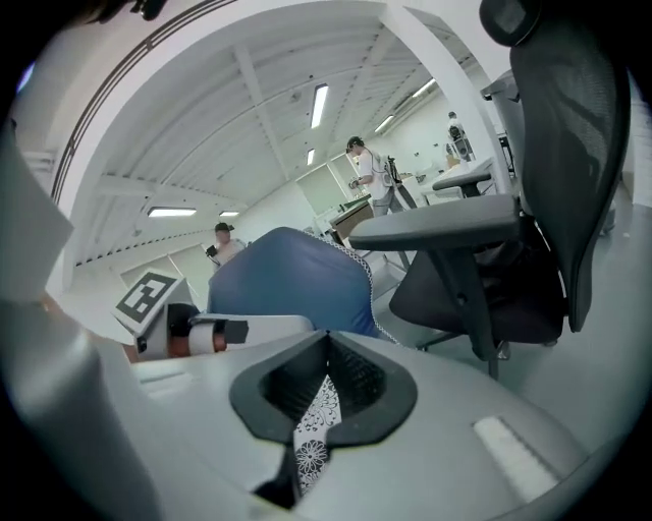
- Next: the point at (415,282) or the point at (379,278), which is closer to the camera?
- The point at (415,282).
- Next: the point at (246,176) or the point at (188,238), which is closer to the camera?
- The point at (246,176).
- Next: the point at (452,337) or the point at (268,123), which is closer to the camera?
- The point at (452,337).
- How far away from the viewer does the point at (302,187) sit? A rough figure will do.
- 17 ft.
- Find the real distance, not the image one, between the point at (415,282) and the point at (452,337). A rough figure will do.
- 1 ft.
